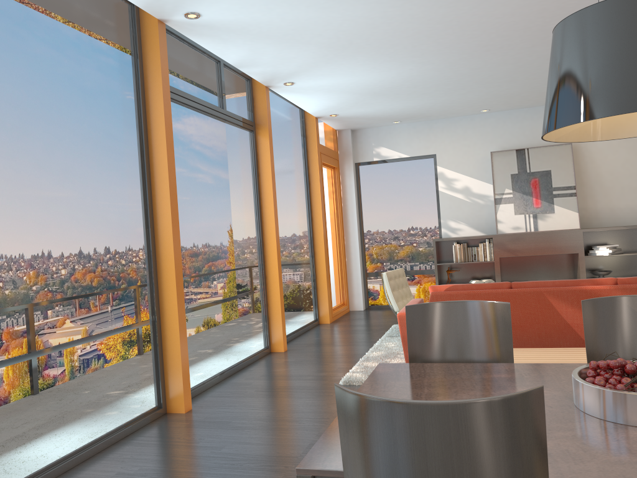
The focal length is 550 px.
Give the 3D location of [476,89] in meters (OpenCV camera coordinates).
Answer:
(2.12, -1.94, 7.42)

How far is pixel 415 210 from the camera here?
31.0ft

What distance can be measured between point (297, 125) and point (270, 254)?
249cm

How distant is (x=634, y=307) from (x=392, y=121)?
708 cm

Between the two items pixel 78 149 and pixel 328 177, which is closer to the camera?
pixel 78 149

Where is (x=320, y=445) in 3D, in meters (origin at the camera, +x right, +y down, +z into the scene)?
(0.00, 0.62, 1.62)

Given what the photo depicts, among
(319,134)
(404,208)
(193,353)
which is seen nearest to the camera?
(193,353)

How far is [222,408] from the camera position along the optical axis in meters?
4.44

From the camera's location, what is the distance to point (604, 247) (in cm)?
796

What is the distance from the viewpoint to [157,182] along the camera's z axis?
14.5 feet

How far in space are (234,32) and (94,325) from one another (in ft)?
8.89

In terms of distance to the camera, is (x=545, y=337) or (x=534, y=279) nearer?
(x=545, y=337)

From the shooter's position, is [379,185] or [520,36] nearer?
[520,36]

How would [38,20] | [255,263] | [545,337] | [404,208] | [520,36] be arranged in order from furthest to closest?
[404,208] > [255,263] > [520,36] > [545,337] > [38,20]

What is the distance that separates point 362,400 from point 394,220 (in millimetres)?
8455

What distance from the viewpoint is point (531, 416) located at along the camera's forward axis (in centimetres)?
117

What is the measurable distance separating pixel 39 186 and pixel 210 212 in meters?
2.15

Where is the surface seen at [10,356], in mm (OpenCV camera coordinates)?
(-1720, 686, 3085)

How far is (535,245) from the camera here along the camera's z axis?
8.20 meters

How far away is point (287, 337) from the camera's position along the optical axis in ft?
23.4

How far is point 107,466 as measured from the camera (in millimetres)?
3408

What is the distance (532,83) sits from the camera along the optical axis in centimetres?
730

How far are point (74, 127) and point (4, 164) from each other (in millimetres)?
660
